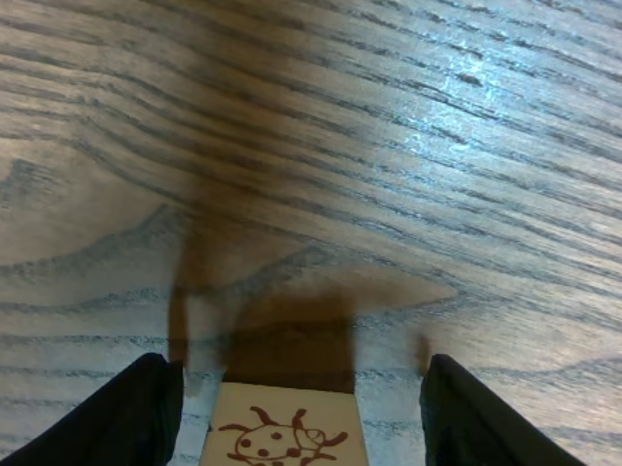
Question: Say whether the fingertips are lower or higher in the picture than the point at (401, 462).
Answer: higher

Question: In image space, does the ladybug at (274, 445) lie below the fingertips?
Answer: yes

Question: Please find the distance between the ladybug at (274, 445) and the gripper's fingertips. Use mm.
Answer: 13 mm

